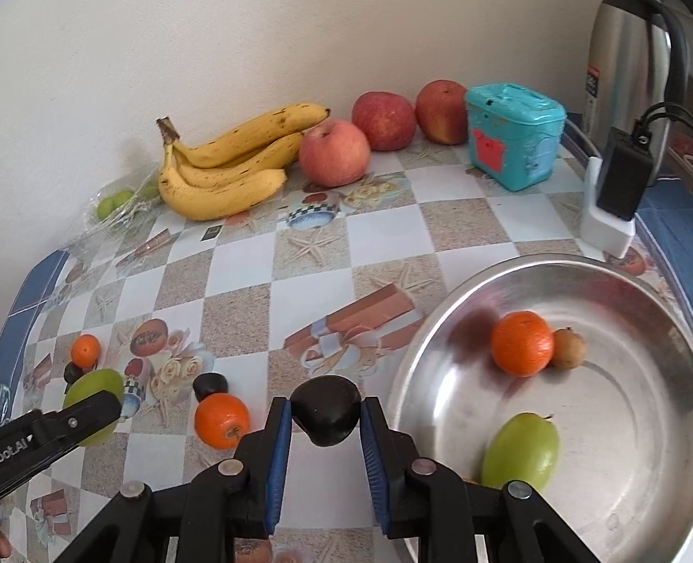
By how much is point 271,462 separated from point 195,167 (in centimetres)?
38.8

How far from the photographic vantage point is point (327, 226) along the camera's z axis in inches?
11.42

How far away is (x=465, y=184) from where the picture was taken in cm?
29.2

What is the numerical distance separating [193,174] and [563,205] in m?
0.414

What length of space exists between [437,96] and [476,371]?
0.293 meters

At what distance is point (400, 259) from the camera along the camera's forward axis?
0.249m

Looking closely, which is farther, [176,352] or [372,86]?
[372,86]

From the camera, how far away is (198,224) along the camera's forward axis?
0.357 meters

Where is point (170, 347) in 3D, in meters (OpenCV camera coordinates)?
(-0.154, 0.054, 0.249)

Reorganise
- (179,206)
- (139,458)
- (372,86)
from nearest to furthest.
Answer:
1. (139,458)
2. (179,206)
3. (372,86)

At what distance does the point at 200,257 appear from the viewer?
30.6 centimetres

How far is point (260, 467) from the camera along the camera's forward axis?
7.3 cm

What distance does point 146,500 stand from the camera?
0.170 ft

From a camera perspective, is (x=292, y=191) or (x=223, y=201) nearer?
(x=223, y=201)

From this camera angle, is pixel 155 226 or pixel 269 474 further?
pixel 155 226

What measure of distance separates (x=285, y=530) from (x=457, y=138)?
39.7cm

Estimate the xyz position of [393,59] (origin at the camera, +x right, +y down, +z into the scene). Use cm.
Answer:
(6.6, -29.2, 34.6)

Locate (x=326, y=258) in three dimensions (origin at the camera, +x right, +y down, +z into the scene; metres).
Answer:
(-0.017, -0.019, 0.266)

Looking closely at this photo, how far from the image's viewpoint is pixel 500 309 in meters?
0.192

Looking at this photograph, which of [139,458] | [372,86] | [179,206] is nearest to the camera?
[139,458]

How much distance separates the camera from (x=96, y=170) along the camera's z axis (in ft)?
1.331

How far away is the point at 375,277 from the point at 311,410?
0.477 feet

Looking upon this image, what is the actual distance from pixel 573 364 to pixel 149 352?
13.20 inches
